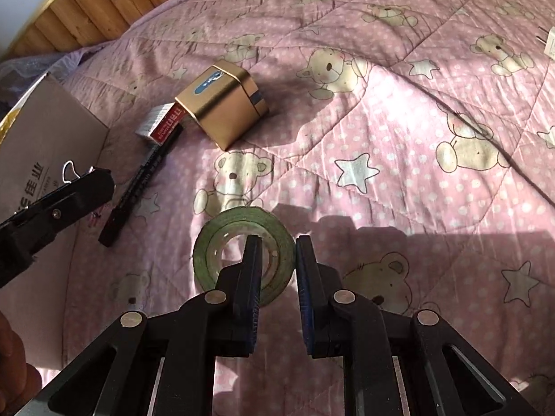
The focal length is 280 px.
the small copper-coloured box near (225,101) measured width: 5 cm
distance between the cardboard box near (48,129) and the small copper-coloured box near (225,101): 21 cm
the small copper-coloured box near (225,101) depth (from camera): 19 cm
estimated depth of the cardboard box near (48,129): 22 cm
